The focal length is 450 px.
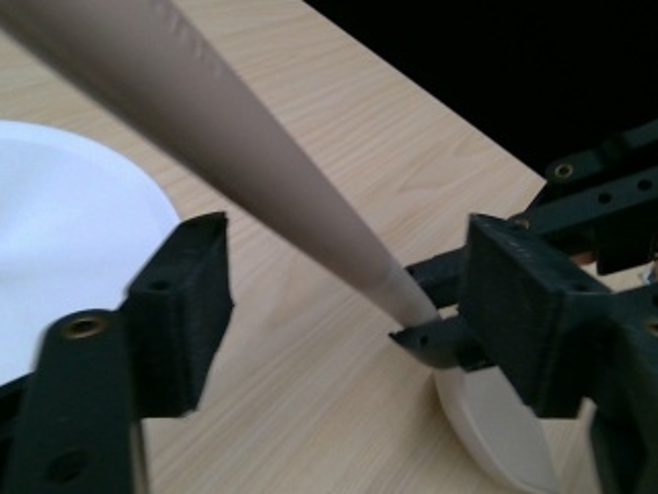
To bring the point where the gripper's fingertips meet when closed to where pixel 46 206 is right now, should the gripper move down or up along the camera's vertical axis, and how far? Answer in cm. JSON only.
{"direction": "up", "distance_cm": 2.4}

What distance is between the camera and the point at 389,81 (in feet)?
1.46

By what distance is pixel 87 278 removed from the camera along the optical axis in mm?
221

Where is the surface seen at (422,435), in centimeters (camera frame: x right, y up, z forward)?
(5.0, -10.0, 23.8)

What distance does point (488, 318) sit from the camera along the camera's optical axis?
9.7 cm

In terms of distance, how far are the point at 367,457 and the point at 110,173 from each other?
21.5 centimetres

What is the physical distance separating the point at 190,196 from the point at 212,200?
0.01 m

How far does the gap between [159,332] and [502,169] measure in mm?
392

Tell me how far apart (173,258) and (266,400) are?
16.2 cm

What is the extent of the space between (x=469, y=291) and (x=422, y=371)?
168mm

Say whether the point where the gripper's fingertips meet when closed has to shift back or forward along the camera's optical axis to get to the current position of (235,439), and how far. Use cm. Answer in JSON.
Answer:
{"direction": "forward", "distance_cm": 9.7}

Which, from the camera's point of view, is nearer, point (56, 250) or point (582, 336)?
point (582, 336)

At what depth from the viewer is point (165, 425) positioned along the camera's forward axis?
0.20 metres

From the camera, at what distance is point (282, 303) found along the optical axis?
259 millimetres

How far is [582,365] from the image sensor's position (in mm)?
78

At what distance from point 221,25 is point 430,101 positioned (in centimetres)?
21.4

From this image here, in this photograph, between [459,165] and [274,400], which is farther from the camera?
[459,165]

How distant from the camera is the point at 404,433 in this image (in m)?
0.23

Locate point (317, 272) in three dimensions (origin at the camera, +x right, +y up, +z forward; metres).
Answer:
(-0.007, -0.016, 0.279)

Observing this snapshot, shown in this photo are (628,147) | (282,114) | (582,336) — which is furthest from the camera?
(282,114)

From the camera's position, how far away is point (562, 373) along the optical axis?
7.9cm

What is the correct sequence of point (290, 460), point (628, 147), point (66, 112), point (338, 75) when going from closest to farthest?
point (628, 147)
point (290, 460)
point (66, 112)
point (338, 75)

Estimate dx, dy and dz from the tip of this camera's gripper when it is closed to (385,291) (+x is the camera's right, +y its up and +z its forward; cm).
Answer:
(0.8, -0.9, 0.5)

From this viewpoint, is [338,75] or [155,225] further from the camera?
[338,75]

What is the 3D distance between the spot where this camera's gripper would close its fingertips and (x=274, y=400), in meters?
0.14

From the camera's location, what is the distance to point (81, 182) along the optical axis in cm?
25.4

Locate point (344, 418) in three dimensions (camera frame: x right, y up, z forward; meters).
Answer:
(0.008, -0.089, 0.230)
